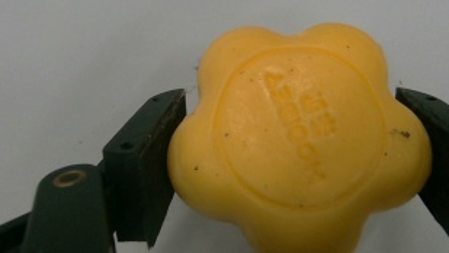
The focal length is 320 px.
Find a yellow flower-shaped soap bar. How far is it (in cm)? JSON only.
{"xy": [300, 153], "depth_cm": 6.4}
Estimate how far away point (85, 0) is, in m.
0.144
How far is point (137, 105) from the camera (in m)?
0.129
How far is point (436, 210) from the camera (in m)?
0.078
